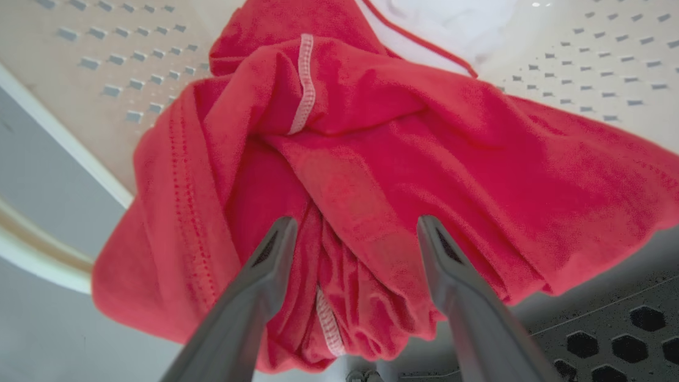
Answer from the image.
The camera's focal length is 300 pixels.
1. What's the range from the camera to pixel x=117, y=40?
Roughly 15.0 cm from the viewpoint.
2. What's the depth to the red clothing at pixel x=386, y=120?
It's 14.6 cm away.
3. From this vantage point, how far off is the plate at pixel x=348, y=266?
I don't see any plate in this image.
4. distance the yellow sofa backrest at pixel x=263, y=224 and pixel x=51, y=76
No yellow sofa backrest in view, so I can't say.
